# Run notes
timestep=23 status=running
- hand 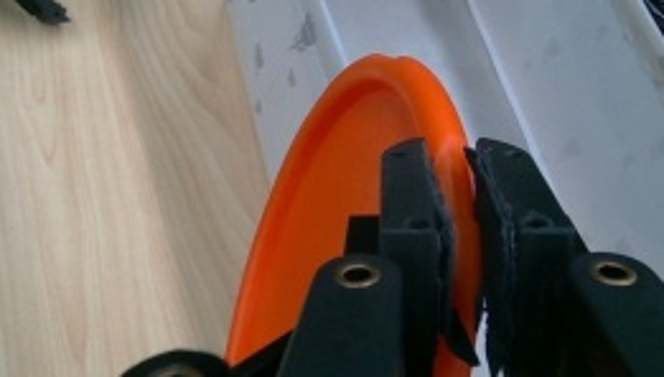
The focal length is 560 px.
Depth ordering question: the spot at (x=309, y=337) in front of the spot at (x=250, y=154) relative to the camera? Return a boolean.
True

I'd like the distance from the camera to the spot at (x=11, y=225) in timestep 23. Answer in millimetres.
Around 409 mm

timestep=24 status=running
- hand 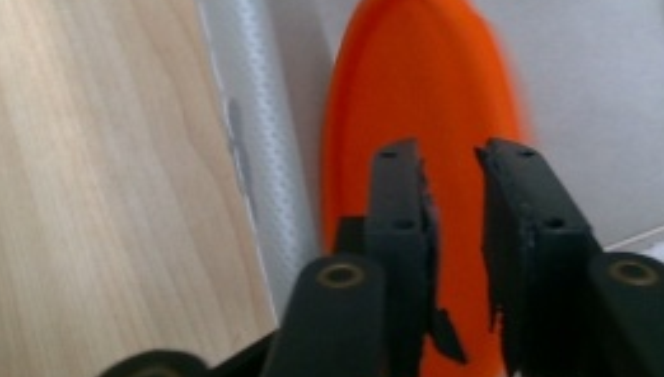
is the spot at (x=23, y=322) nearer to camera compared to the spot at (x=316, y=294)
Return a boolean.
False

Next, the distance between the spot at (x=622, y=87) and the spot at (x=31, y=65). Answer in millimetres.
Around 283 mm

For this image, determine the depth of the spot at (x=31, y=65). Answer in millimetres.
Around 255 mm

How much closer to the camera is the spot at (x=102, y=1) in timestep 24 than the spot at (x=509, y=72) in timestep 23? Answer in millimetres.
309 mm

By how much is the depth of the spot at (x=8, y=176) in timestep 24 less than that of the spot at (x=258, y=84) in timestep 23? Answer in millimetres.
180 mm

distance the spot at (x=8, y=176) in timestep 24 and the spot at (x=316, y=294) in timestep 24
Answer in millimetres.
Around 234 mm

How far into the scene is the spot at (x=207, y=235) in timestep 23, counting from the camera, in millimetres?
Around 439 mm

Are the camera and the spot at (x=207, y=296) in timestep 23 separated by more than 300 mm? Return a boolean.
True

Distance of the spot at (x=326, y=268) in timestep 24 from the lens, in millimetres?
Around 77 mm

